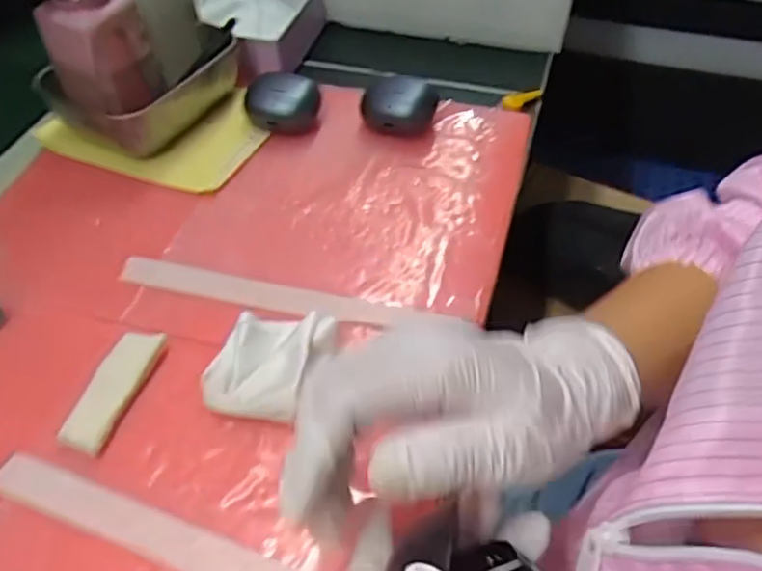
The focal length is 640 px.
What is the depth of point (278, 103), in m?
0.463
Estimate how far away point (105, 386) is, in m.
0.330
